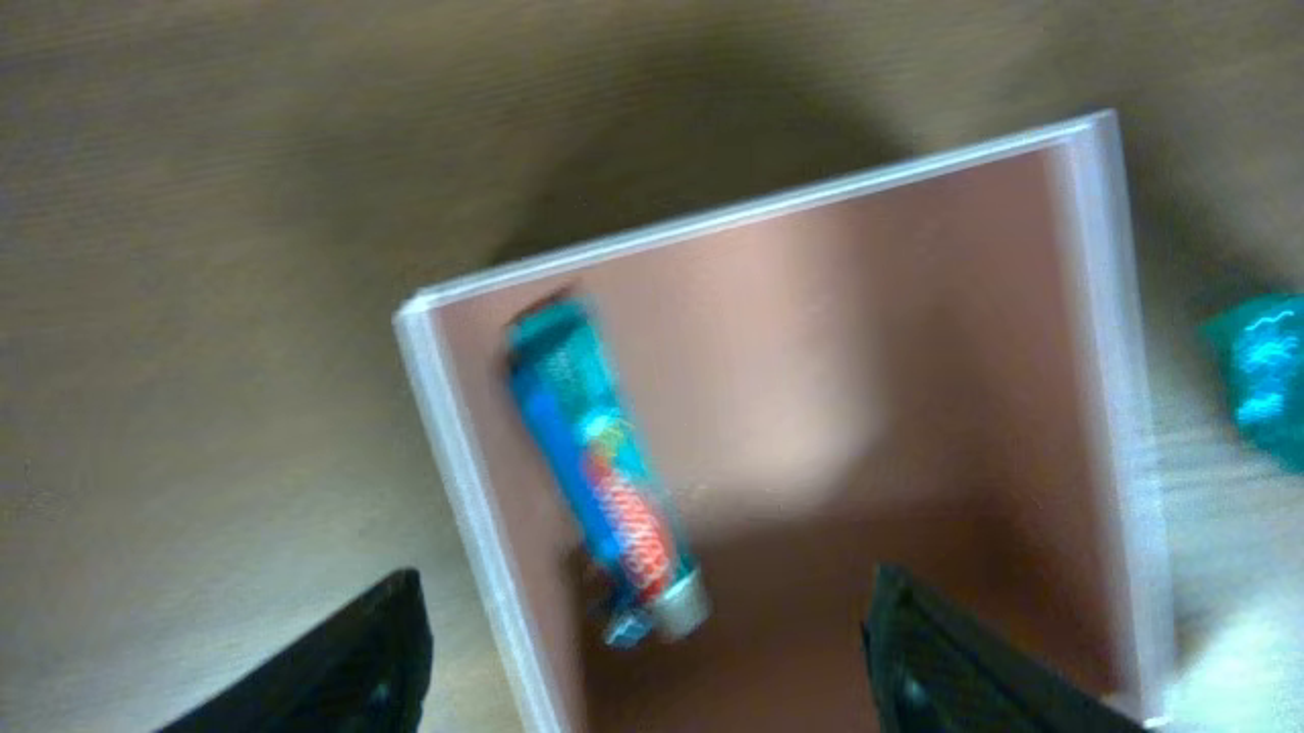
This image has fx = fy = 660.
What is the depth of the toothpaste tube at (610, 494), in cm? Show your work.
True span ≈ 15.3 cm
Endpoints: (538, 305), (664, 636)
Span in the image = √((664 - 538)² + (636 - 305)²) = 354 px
Distance from the camera = focal length × true span / span in the image = 660 × 15.3 / 354 = 28.5 cm
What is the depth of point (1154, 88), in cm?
26.4
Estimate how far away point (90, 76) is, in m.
0.24
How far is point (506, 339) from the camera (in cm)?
26.7
